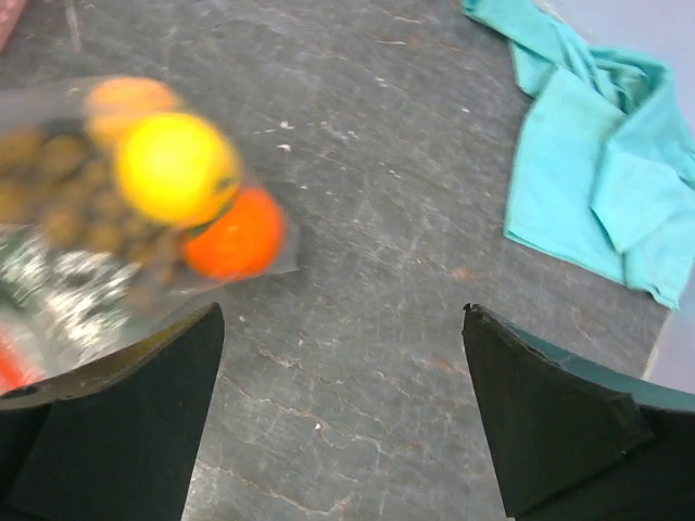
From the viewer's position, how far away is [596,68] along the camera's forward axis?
1.819ft

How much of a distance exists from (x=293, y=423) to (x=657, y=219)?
0.520m

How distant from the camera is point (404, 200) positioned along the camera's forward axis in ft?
1.523

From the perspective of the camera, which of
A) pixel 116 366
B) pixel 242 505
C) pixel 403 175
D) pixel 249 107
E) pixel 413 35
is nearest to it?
pixel 116 366

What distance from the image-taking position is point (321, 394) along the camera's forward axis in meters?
0.403

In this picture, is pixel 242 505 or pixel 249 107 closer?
pixel 242 505

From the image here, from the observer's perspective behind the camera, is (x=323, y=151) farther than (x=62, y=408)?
Yes

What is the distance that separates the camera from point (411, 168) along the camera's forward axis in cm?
47.3

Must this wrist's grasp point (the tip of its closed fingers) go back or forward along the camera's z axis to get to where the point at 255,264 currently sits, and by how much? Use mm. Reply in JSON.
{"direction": "forward", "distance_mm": 180}

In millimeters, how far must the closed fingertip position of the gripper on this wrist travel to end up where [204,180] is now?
174

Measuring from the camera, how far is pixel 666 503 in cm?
6.0

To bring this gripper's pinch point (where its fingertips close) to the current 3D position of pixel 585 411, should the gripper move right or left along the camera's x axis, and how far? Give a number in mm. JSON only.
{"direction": "right", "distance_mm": 44}

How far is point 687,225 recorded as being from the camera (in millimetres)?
574

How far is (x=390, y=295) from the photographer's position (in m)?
0.440

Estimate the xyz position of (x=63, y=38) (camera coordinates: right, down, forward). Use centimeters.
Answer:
(-26.6, -21.0, 39.4)

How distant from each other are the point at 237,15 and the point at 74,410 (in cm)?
48.0

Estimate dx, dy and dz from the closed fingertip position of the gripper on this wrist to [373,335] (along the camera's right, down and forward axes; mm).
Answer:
(28, 58, 278)

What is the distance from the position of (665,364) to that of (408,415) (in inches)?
13.90

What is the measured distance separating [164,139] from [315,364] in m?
0.239

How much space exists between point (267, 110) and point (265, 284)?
0.597 ft

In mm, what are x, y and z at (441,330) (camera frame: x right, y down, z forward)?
(100, 73, 450)

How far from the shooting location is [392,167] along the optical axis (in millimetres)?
467

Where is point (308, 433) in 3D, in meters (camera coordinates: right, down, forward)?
(-0.036, 0.160, 0.394)

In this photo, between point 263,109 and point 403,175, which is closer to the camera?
point 263,109

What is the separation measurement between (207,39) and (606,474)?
0.487 metres

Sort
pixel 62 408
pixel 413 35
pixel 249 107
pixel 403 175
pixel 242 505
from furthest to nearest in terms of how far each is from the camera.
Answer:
pixel 413 35 > pixel 403 175 > pixel 249 107 > pixel 242 505 > pixel 62 408

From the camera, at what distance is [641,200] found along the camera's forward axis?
53.9 cm
